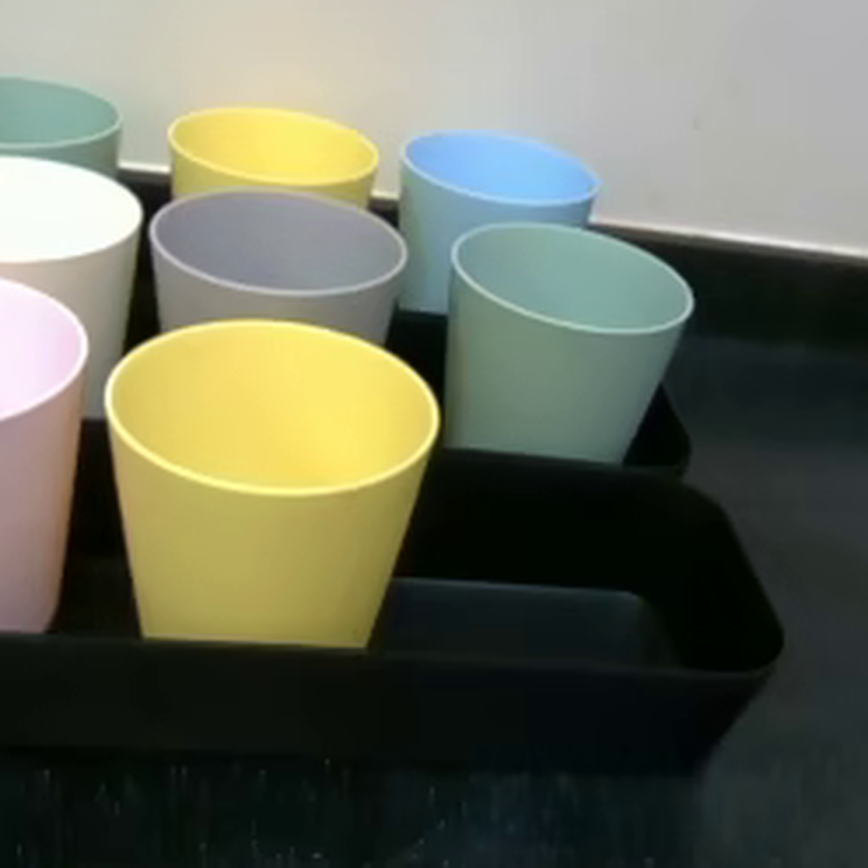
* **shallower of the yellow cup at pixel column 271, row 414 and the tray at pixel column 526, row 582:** The yellow cup.
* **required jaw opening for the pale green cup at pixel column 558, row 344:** 0.066 metres.
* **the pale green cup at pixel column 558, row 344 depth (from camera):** 0.320 metres.
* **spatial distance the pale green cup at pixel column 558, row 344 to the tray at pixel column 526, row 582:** 0.076 metres.
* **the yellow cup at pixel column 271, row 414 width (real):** 0.066 metres.
